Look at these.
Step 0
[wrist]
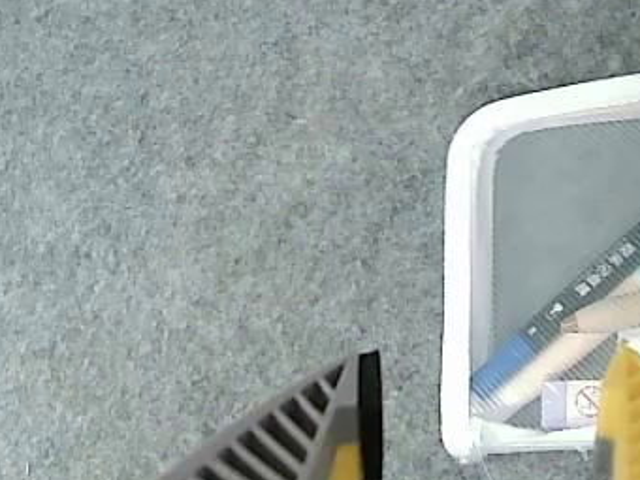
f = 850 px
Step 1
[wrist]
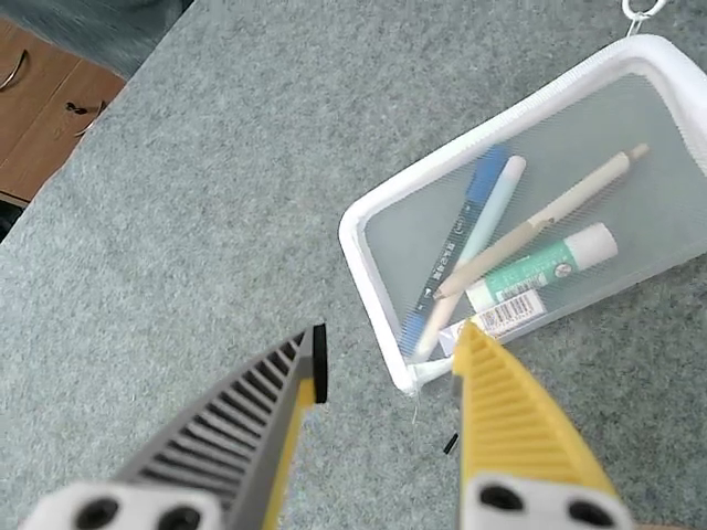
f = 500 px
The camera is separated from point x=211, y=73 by 43 cm.
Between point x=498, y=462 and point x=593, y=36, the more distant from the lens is point x=593, y=36.
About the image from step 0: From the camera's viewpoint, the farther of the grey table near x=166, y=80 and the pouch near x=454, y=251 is the grey table.
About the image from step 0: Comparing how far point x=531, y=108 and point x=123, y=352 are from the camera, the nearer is point x=531, y=108.
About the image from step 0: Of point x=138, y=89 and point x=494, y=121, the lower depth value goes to point x=494, y=121.
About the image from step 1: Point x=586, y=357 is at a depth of 27 cm.
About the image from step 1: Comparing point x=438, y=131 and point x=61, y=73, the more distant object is point x=61, y=73.
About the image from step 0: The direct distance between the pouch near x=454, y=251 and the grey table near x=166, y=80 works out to 17 cm.
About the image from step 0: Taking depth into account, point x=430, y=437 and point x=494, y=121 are 12 cm apart.
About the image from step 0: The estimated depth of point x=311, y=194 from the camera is 35 cm.
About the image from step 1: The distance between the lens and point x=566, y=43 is 32 cm.
